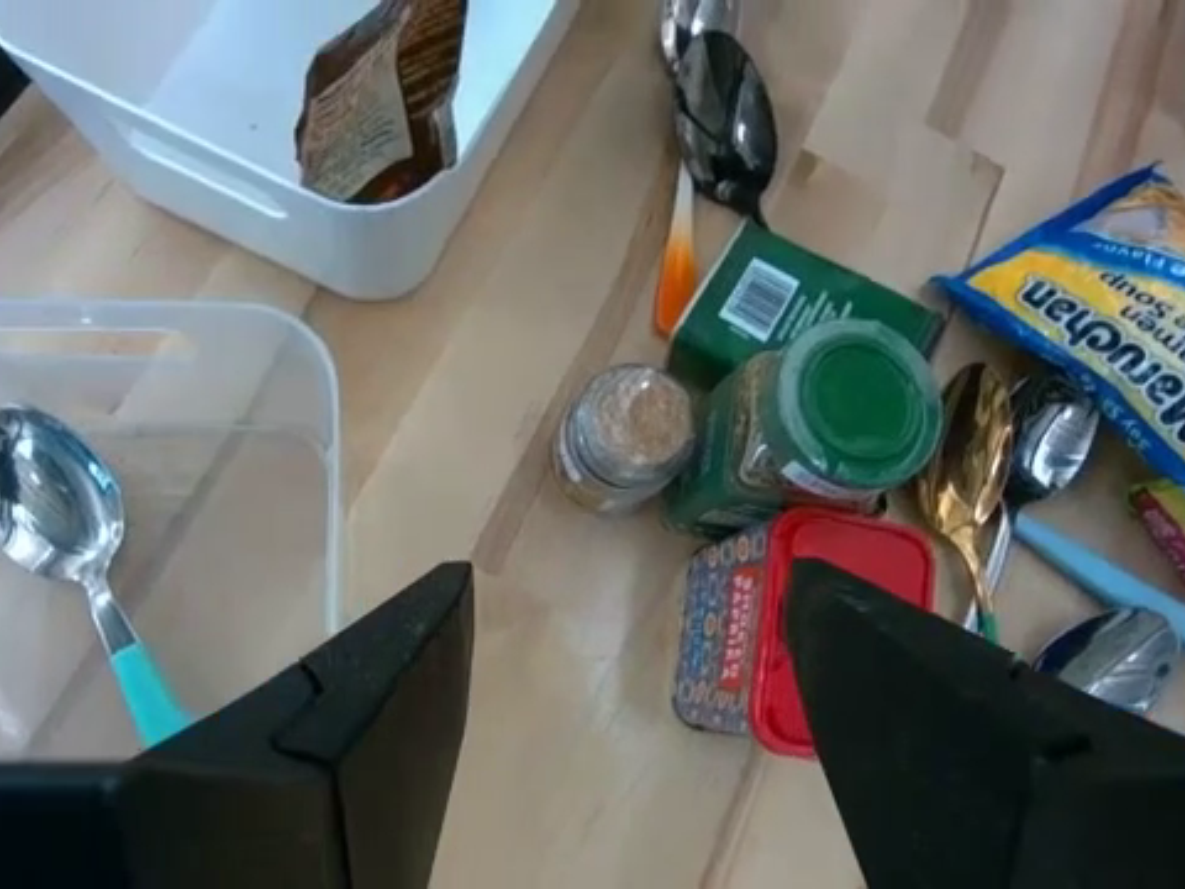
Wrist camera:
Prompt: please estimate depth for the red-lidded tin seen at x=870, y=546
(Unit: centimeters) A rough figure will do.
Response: The red-lidded tin seen at x=870, y=546 sits about 22 centimeters away.

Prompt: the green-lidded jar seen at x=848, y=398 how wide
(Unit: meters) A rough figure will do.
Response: Close to 0.05 meters.

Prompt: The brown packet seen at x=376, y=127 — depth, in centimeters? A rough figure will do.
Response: Estimated at 24 centimeters.

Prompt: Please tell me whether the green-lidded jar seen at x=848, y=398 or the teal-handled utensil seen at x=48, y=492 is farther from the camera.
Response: I think the teal-handled utensil.

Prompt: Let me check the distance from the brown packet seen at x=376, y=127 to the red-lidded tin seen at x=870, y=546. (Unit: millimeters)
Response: Roughly 188 millimeters.

